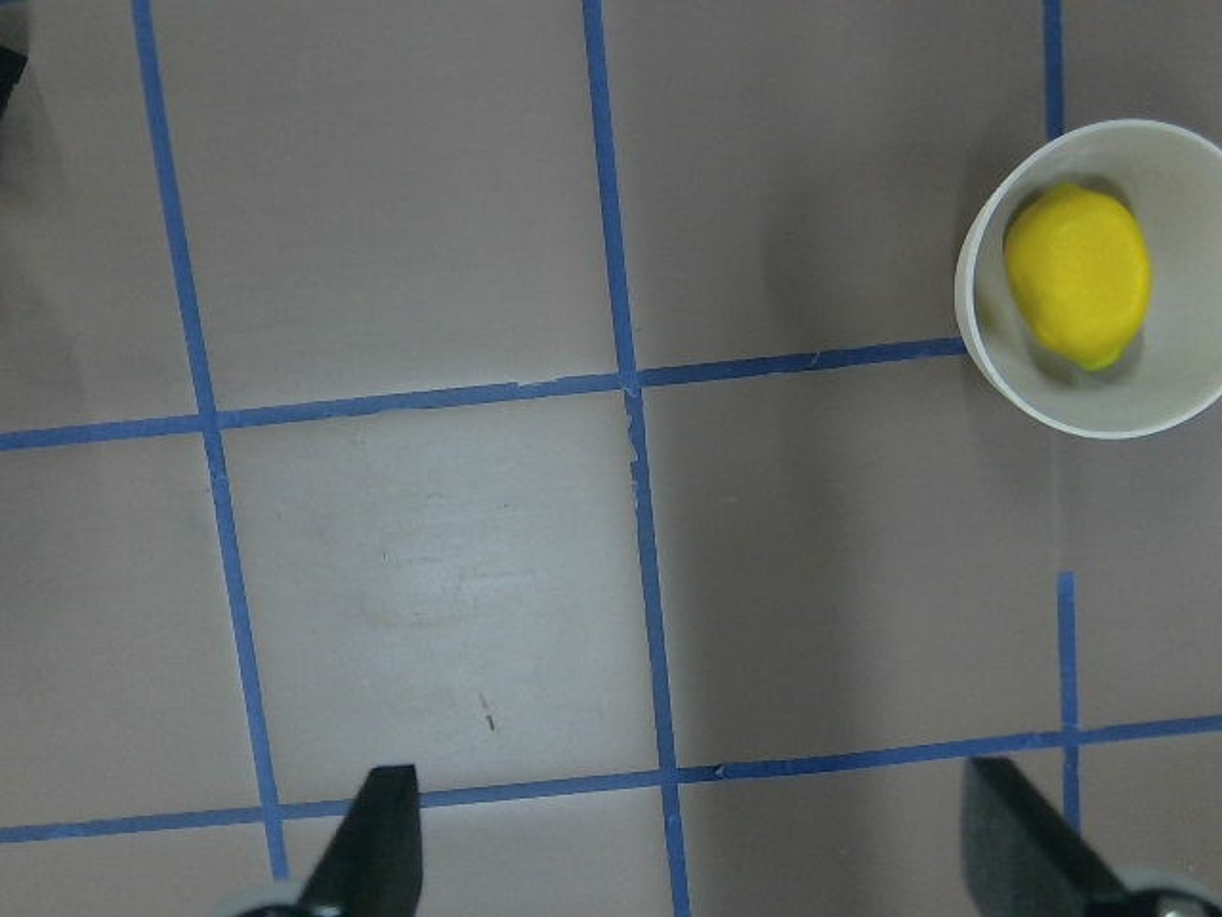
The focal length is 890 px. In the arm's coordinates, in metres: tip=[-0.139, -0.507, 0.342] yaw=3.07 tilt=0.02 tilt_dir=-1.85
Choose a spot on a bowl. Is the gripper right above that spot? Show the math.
Bowl: pixel (1159, 167)
Spot straight below the gripper: (640, 504)
Offset right in the image ≈ 0.258 m
Offset up in the image ≈ 0.172 m
Image right, in the arm's axes = (cos(yaw), sin(yaw)) = (cos(3.07), sin(3.07)) = (-0.997, 0.072)
Image up, in the arm's axes = (-sin(yaw), cos(yaw)) = (-0.072, -0.997)
Move = offset right · image right + offset up · image up = 0.258 · (-0.997, 0.072) + 0.172 · (-0.072, -0.997) = (-0.270, -0.153) m
Target = tip + move = (-0.139, -0.507) + (-0.270, -0.153) = (-0.409, -0.660) m
Length of the move = √((-0.270)² + (-0.153)²) = 0.310 m
Lined up (within 0.02 m)? 0.310 ≥ 0.02, so no
